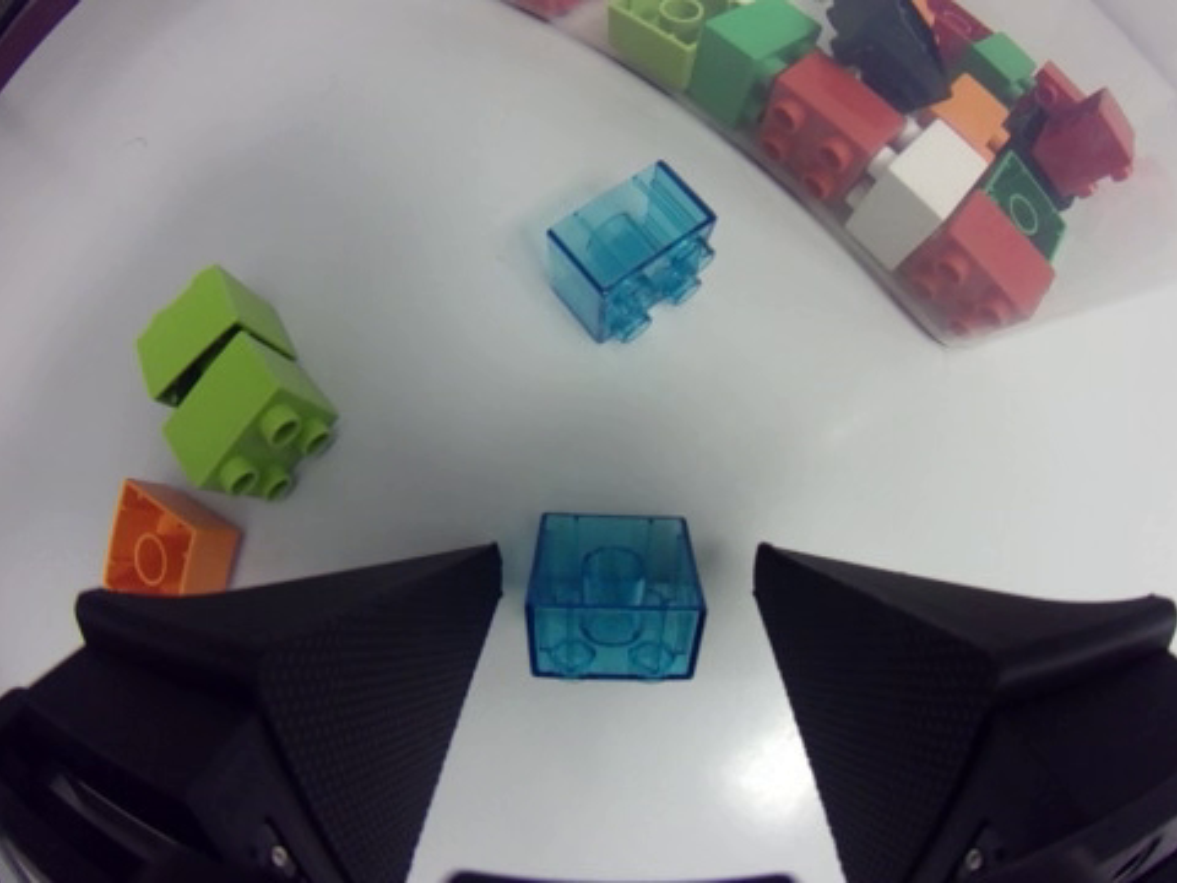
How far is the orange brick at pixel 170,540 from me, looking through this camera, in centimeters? 10.0
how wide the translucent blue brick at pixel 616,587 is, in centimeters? 3.3
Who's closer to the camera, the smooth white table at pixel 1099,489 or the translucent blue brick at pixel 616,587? translucent blue brick
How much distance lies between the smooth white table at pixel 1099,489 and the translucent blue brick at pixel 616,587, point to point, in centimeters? 16.7
